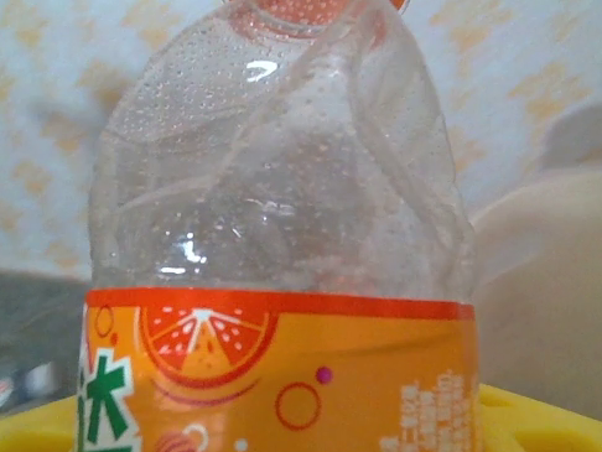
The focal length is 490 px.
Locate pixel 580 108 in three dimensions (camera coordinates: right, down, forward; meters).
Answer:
(0.241, -0.101, 0.417)

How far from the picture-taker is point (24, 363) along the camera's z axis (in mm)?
565

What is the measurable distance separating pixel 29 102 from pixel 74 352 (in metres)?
0.296

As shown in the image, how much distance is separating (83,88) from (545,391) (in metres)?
0.509

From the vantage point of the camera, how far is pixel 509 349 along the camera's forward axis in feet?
1.028

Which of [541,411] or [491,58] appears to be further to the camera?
[491,58]

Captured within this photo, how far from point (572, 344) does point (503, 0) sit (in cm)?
26.5

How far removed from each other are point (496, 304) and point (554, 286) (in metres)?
0.042

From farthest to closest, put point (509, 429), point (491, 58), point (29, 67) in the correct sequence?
point (29, 67), point (491, 58), point (509, 429)

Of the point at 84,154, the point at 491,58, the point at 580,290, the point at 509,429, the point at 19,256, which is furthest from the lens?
the point at 19,256

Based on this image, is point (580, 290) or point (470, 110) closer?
point (580, 290)

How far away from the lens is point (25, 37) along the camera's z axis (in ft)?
1.600

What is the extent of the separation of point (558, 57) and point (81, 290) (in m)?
0.624

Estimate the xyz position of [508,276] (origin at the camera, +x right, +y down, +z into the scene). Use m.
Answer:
(0.122, 0.030, 0.286)

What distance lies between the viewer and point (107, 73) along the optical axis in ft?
1.617

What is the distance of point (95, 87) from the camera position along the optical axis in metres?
0.505

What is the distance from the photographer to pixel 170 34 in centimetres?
45.4

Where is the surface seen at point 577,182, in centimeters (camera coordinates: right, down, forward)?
(15.3, -2.4, 26.8)

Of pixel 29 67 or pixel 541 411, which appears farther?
pixel 29 67

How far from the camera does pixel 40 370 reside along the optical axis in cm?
50.1

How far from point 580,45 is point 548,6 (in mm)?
42

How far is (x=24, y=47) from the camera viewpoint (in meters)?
0.495

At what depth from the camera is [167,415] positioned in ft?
0.164
